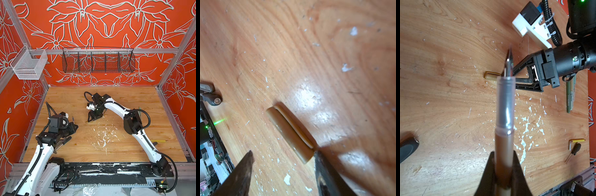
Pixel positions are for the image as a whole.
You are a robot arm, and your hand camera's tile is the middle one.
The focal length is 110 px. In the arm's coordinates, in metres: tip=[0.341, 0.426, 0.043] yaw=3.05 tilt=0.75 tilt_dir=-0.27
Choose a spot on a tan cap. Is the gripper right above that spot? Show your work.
Tan cap: pixel (288, 132)
Spot straight below the gripper: (290, 149)
Gap right in the picture ~ -0.004 m
Gap up in the picture ~ 0.016 m
Picture right, in the arm's axes = (cos(yaw), sin(yaw)) = (cos(3.05), sin(3.05)) = (-0.996, 0.091)
Picture up, in the arm's axes = (-sin(yaw), cos(yaw)) = (-0.091, -0.996)
Move = gap right * picture right + gap up * picture up = -0.004 * (-0.996, 0.091) + 0.016 * (-0.091, -0.996) = (0.003, -0.016) m
New position = tip + move = (0.341, 0.426) + (0.003, -0.016) = (0.344, 0.410) m
Length of the move = sqrt(0.003**2 + (-0.016)**2) = 0.016 m
Lined up (within 0.02 m)? 0.016 < 0.02, so yes
